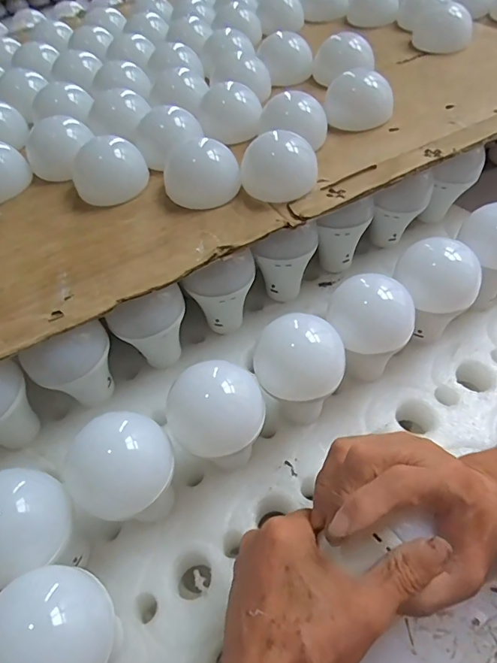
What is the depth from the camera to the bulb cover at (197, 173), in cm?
40.2
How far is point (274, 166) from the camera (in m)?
0.384
